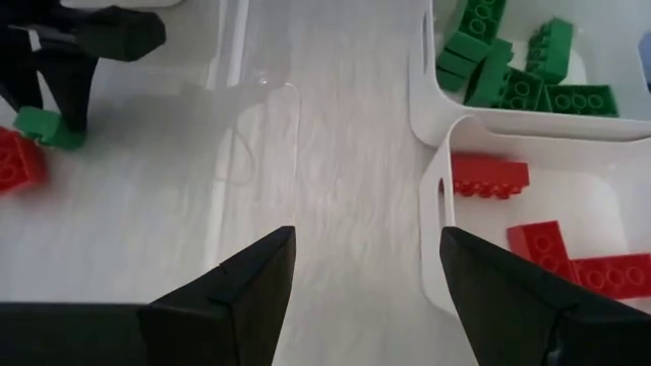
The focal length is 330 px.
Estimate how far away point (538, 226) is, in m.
0.260
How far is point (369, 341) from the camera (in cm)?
25.4
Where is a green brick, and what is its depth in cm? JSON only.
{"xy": [550, 42], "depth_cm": 29.5}
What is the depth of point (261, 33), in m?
0.330
